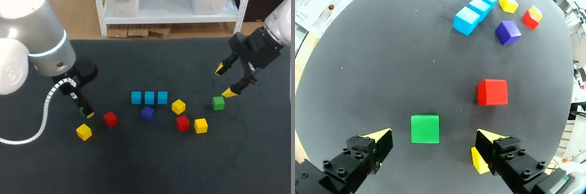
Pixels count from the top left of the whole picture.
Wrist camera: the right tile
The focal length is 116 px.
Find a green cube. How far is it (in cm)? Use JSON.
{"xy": [424, 129], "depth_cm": 11.9}
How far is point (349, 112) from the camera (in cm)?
15.2
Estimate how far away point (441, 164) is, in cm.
13.7
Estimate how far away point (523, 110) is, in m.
0.14
